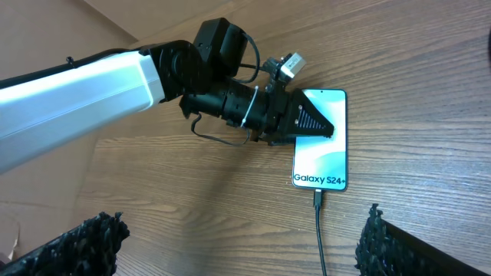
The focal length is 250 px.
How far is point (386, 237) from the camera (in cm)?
8.0
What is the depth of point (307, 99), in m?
0.350
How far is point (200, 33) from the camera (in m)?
0.340
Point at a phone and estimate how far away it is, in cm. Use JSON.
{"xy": [321, 152], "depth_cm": 37.8}
